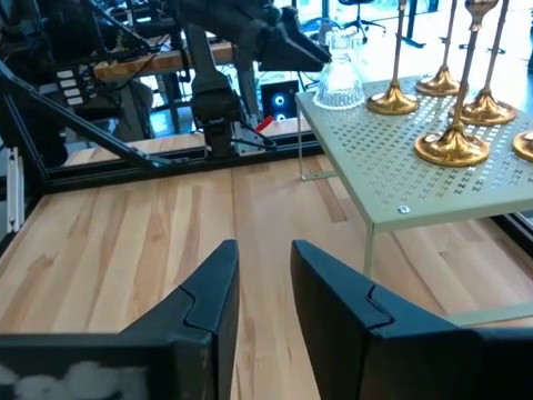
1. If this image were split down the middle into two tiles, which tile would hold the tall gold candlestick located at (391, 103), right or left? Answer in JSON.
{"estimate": "right"}
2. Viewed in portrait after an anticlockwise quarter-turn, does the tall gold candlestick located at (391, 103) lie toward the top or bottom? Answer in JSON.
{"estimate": "top"}
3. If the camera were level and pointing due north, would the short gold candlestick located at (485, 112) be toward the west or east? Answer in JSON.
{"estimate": "east"}
